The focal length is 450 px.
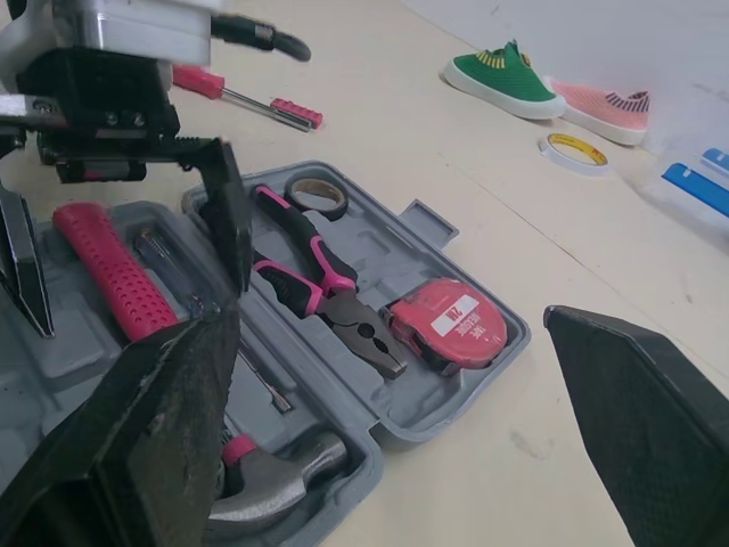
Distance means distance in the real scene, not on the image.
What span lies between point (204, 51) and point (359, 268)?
15.7cm

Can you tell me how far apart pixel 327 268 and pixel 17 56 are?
0.160 metres

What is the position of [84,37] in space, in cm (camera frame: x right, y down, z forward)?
(-8.1, -6.8, 12.6)

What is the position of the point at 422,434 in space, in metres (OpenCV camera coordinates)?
(0.025, 0.071, 0.193)

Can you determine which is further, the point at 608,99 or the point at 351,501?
the point at 608,99

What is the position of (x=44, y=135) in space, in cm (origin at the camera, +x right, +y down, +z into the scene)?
(-12.3, -5.2, 16.7)

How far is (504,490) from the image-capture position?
0.209 meters

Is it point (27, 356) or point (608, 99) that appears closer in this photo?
point (27, 356)

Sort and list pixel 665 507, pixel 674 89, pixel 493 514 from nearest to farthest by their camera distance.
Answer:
pixel 665 507, pixel 493 514, pixel 674 89

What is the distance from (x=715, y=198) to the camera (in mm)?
471

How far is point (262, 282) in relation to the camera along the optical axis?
9.34 inches

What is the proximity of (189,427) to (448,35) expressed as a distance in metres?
0.901

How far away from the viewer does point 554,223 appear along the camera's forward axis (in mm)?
411

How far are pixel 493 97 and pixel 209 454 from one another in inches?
24.87

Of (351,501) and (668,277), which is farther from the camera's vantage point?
(668,277)

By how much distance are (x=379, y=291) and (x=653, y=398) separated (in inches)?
7.99

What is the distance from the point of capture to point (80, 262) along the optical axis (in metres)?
0.218

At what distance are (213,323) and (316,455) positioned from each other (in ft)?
0.366

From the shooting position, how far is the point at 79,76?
153 millimetres

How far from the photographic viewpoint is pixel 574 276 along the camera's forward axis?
0.357 m

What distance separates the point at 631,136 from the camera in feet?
2.076

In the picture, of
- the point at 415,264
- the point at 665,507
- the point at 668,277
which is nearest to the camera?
the point at 665,507

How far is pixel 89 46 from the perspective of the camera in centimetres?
12.8
